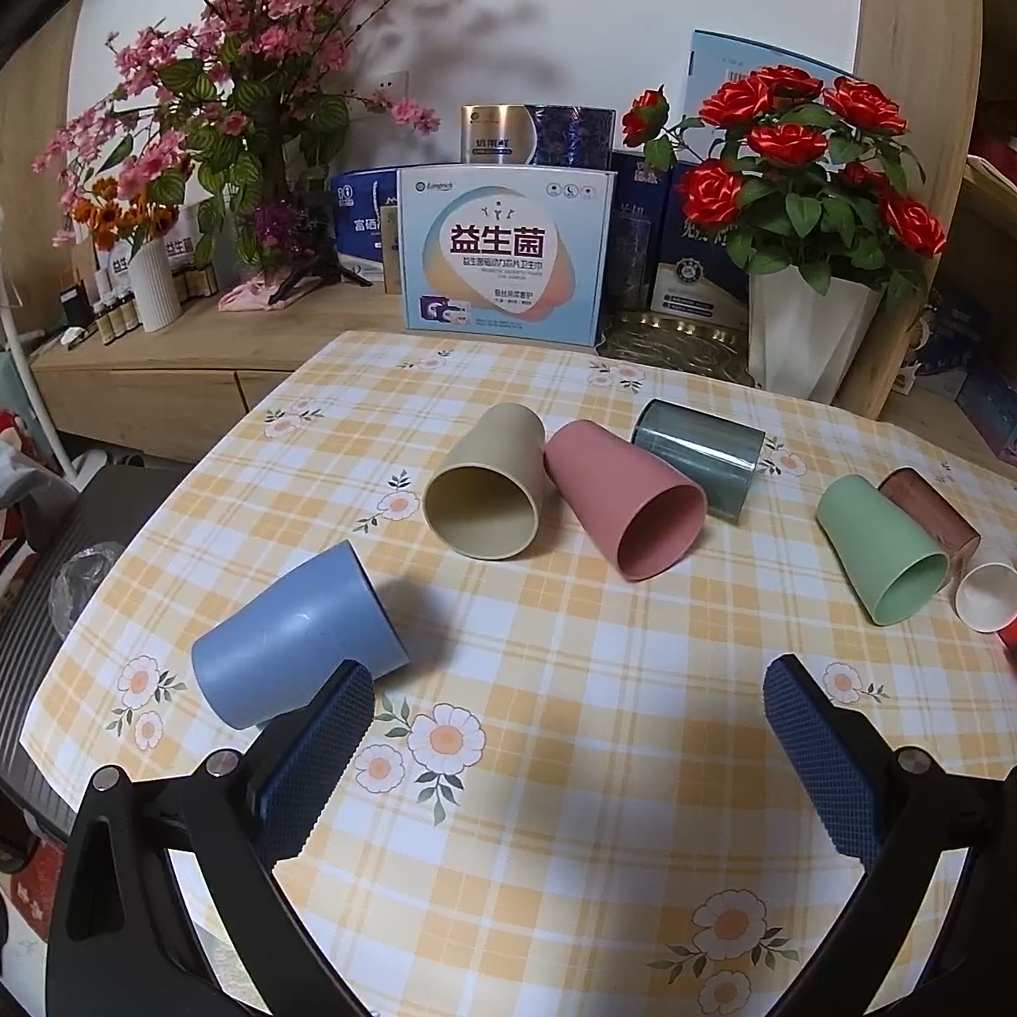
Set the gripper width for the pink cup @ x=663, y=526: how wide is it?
About 2.5 in.
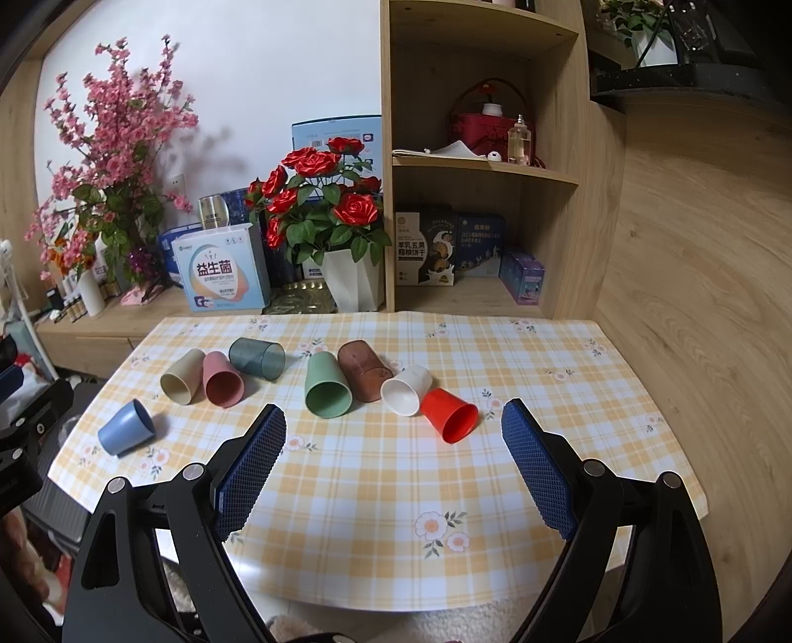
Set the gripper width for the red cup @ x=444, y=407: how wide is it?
About 2.1 in.
